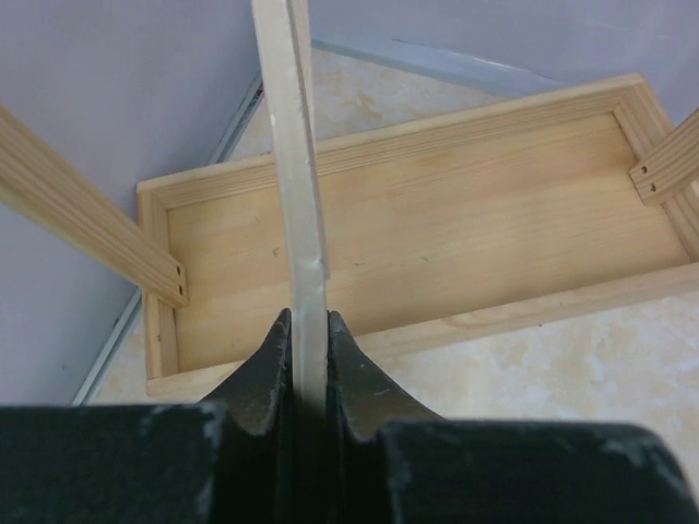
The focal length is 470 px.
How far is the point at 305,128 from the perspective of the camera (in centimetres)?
9.5

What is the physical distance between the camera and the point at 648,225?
0.519m

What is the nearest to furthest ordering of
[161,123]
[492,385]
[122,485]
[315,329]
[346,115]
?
1. [122,485]
2. [315,329]
3. [492,385]
4. [161,123]
5. [346,115]

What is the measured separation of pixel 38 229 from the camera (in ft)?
1.292

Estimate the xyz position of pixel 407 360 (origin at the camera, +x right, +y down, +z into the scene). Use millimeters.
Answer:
(58, 99, 480)

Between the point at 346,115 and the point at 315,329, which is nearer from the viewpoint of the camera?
the point at 315,329

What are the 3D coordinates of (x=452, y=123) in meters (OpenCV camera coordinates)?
(0.112, -0.151, 0.526)

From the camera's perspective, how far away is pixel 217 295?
505 mm

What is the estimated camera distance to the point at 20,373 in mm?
431

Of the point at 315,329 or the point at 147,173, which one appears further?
the point at 147,173

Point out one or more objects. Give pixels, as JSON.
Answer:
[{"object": "beige hanger", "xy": [299, 209]}]

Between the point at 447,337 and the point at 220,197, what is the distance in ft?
0.980

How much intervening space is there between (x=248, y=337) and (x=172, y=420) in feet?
1.537

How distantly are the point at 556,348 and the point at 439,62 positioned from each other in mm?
381

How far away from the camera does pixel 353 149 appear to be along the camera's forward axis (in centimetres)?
52.4

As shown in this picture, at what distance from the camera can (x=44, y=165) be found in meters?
0.267

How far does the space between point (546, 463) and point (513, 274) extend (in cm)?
49.7

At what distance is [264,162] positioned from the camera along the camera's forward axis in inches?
20.20
